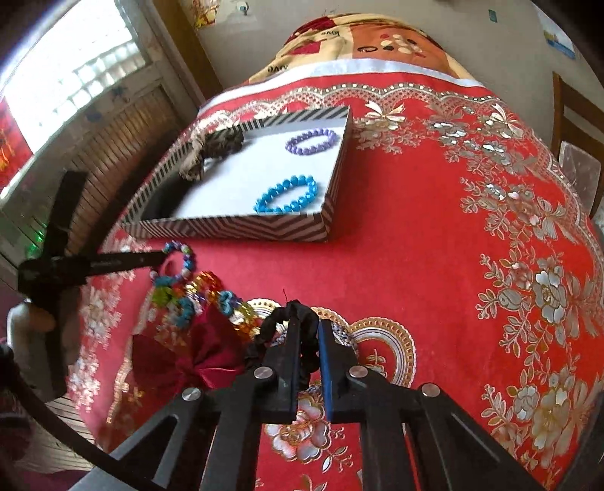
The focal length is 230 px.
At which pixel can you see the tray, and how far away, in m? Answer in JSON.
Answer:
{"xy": [234, 227], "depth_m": 0.206}

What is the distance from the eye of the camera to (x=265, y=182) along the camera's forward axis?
26.8 cm

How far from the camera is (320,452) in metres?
0.12

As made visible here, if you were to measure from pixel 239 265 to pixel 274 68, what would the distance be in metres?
0.52

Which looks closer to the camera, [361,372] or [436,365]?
[361,372]

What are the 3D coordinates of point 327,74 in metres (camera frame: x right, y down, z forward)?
(0.048, -0.387, 0.346)

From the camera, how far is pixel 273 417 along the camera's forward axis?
0.211 ft

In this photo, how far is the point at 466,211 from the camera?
17.6cm

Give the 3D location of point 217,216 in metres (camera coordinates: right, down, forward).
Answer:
(-0.078, -0.047, 0.197)

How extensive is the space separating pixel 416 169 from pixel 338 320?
18.8cm

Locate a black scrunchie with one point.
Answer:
(291, 314)

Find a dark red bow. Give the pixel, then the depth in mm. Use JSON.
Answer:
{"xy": [196, 351], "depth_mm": 152}

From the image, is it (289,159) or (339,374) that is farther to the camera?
(289,159)

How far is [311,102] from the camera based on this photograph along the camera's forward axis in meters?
0.35

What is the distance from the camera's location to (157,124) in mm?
538

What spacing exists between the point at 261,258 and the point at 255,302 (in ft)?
0.14

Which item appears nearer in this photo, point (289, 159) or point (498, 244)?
point (498, 244)

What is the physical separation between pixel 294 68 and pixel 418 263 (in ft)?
1.65

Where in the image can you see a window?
(76,76)

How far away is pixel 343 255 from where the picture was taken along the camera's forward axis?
0.615ft

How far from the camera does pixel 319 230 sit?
182 millimetres
